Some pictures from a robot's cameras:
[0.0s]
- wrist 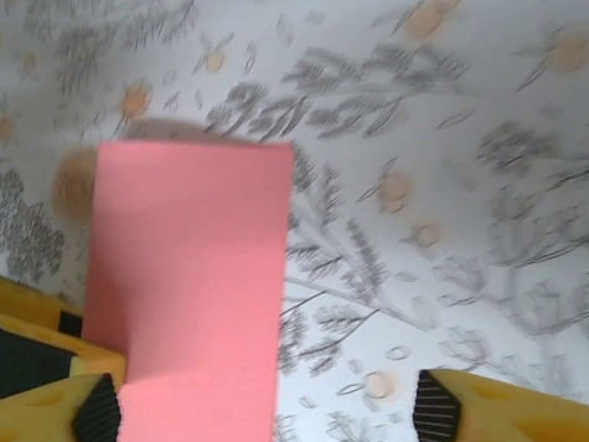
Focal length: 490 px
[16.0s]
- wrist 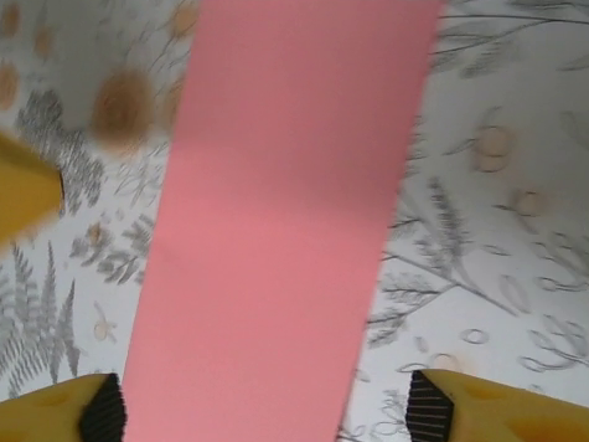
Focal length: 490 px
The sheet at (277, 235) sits 18.0cm from the camera.
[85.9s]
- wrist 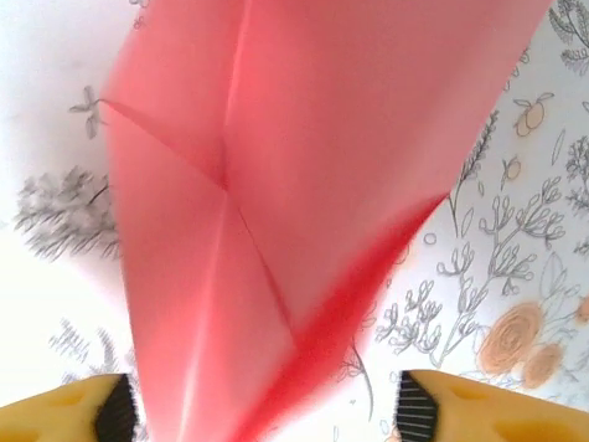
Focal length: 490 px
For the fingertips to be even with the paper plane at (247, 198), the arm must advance 5.0cm.
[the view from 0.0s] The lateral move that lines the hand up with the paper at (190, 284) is 3.0cm to the left.
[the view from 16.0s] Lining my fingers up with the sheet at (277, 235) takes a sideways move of 0.5cm to the right.
